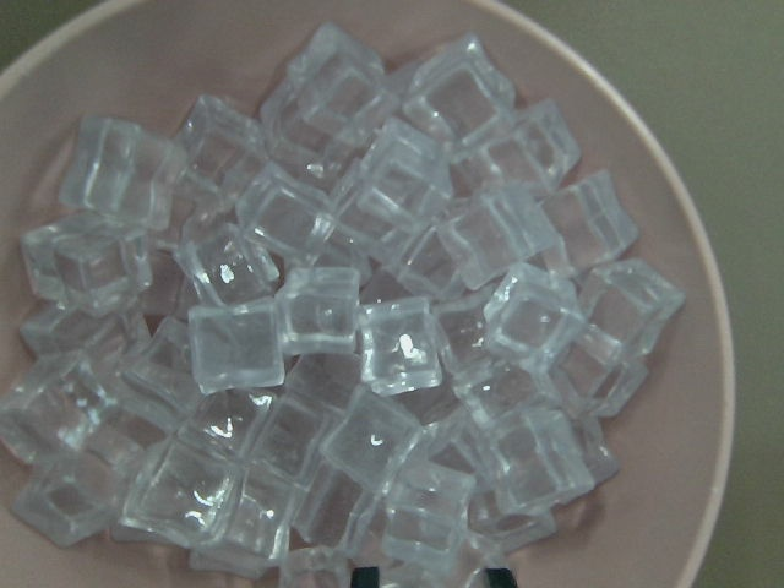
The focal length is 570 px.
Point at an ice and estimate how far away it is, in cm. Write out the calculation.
Position in the image: (126, 168)
Edges: (111, 216), (138, 127)
Size in the image = √((138 - 111)² + (216 - 127)²) = 93 px
Physical size ≈ 2.4 cm
Depth = focal length × physical size / size in the image = 570 × 2.4 / 93 = 14.7 cm
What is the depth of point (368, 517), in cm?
17.2
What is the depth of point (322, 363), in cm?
17.4
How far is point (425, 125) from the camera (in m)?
0.166
